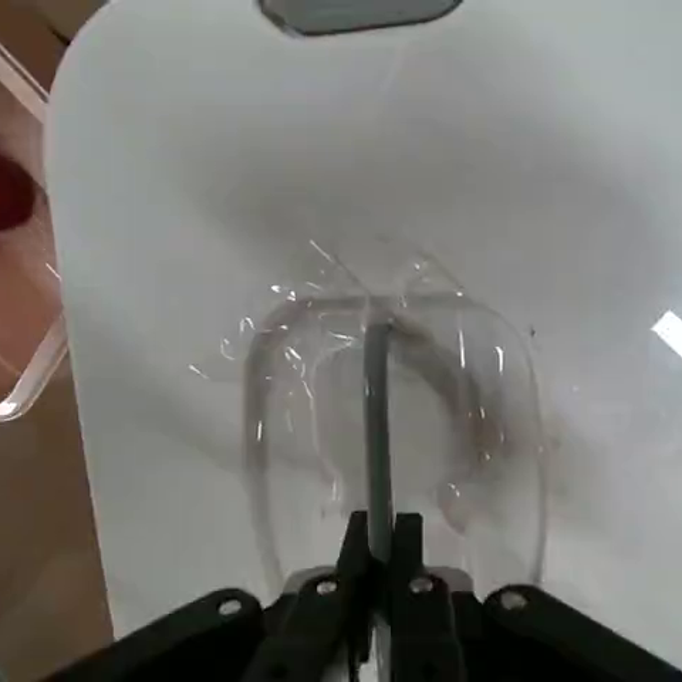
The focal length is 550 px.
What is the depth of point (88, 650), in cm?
51.6
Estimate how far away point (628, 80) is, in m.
0.149
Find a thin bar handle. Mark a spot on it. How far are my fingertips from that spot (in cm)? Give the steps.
Where the fingertips would meet: at (390, 536), depth ≈ 15.6 cm
Thin bar handle: at (375, 411), depth ≈ 17.0 cm
Forward = object depth - fingertip depth = 17.0 - 15.6 = 1.4 cm
Right of the fingertips ≈ -0.5 cm
Down from the fingertips ≈ -3.4 cm
Total distance = sqrt(forward^2 + right^2 + down^2) = sqrt(1.4^2 + (-0.5)^2 + (-3.4)^2) = 3.7 cm
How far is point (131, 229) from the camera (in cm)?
17.3
